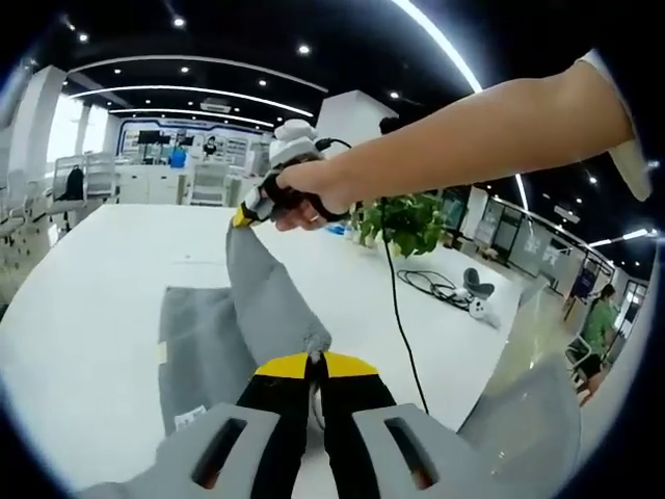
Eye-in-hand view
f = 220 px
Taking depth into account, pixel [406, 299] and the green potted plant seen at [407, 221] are 0.3 m apart.
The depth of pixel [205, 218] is 0.8 m.
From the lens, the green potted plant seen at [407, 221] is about 0.8 m away.
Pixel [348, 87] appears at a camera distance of 3.1 m.
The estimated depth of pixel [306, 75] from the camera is 2.9 m.
